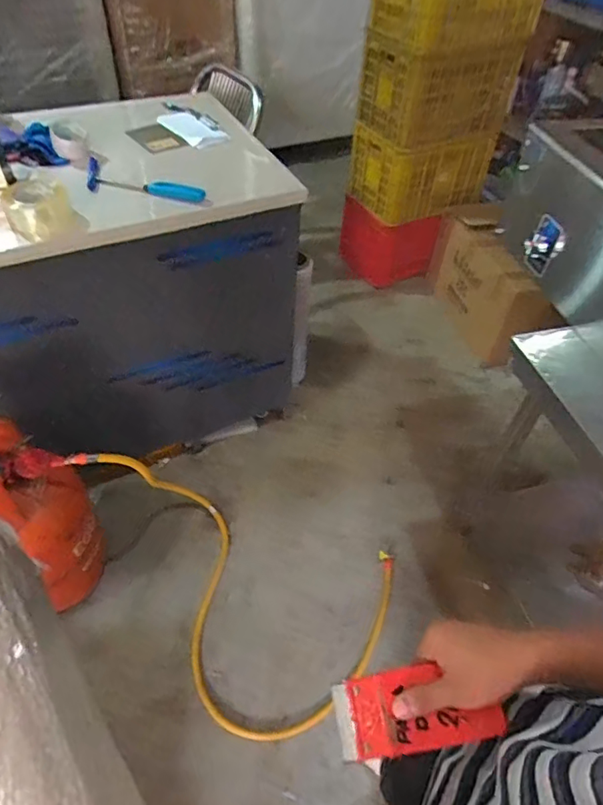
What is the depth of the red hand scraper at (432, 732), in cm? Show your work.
Endpoints: (340, 741), (504, 710)
Actual span ~ 16.1 cm
Span in the image = sqrt((504 - 340)**2 + (741 - 710)**2) = 167 px
Focal length ~ 520 px
Depth = focal length * actual span / span in the image = 520 * 16.1 / 167 = 50.1 cm
